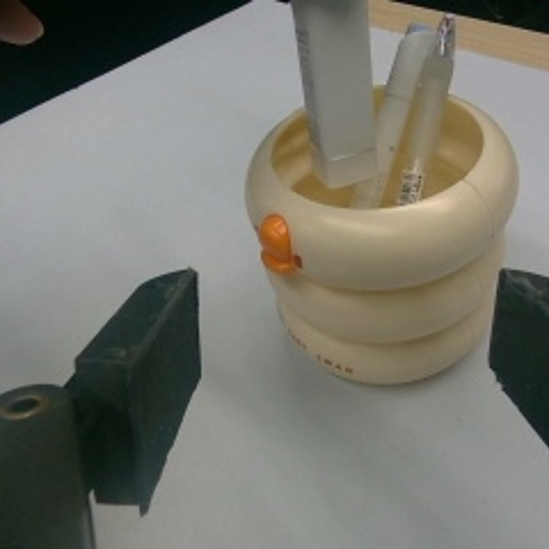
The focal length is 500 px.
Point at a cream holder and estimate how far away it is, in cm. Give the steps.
Position in the image: (385, 271)
Edge pixels: (262, 254), (501, 233)
Apparent span = √((501 − 262)² + (254 − 233)²) = 240 px
Physical span ≈ 8.2 cm
Distance = focal length × physical span ÷ apparent span = 500 × 8.2 ÷ 240 = 17.1 cm
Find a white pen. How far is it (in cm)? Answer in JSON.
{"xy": [438, 67], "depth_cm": 18.4}
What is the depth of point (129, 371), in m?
0.068
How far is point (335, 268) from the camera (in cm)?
16.3
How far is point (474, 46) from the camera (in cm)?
45.6
